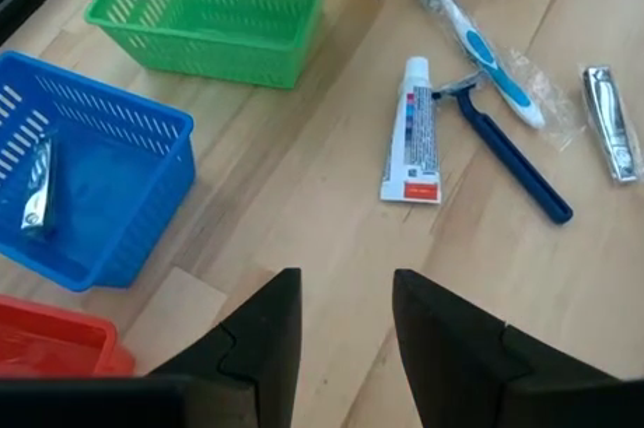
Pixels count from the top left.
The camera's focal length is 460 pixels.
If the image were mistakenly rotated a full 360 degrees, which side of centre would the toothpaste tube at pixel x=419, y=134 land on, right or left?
Right

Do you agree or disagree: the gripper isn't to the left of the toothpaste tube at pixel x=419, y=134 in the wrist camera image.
Disagree

